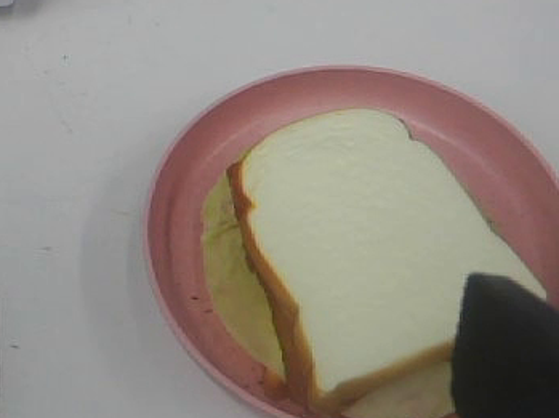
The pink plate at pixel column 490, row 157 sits 0.34 m from the gripper's fingertips.
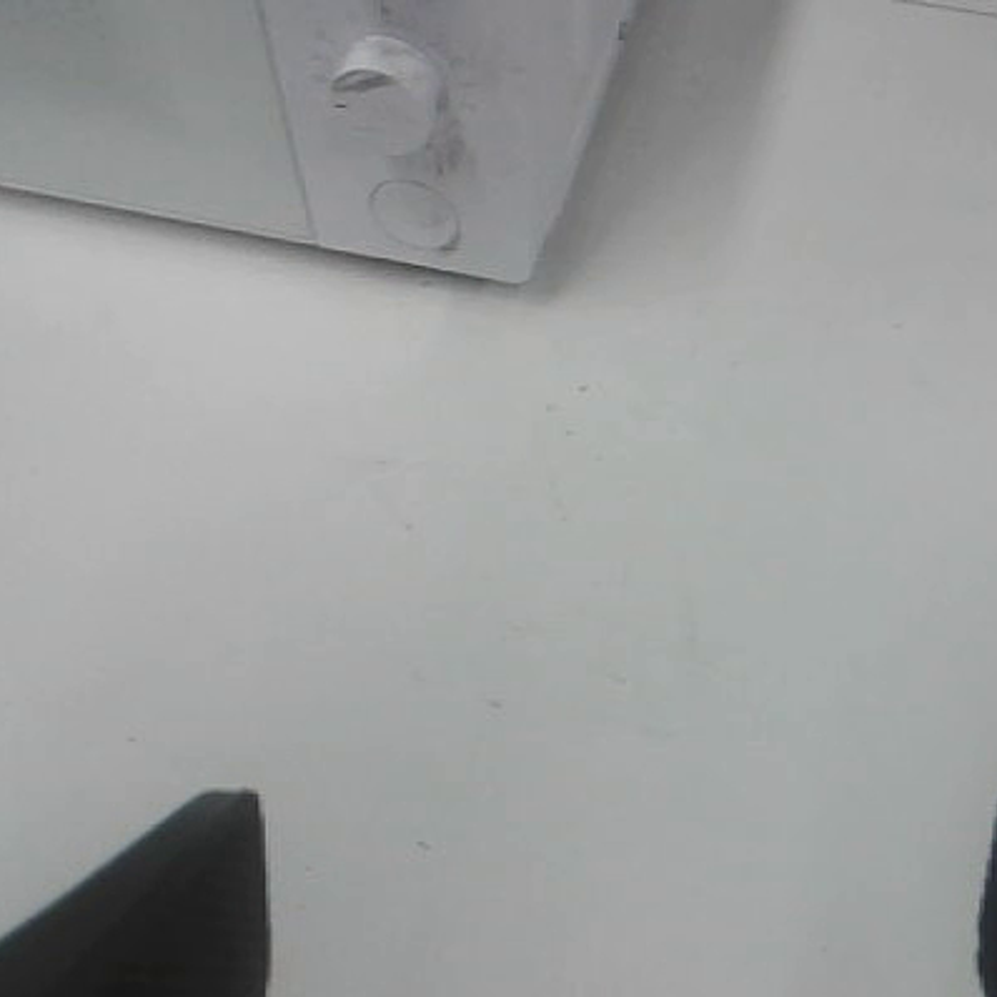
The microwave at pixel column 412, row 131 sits 0.37 m from the gripper's fingertips.
